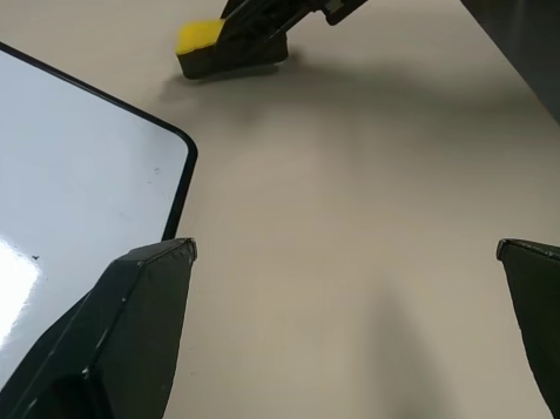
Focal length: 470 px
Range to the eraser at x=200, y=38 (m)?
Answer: About 0.297 m
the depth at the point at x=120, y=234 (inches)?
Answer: About 6.6 in
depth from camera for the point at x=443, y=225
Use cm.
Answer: About 17.8 cm
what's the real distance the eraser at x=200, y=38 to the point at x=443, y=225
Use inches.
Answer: About 7.9 in
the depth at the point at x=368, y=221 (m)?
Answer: About 0.187 m
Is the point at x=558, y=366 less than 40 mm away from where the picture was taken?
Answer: No
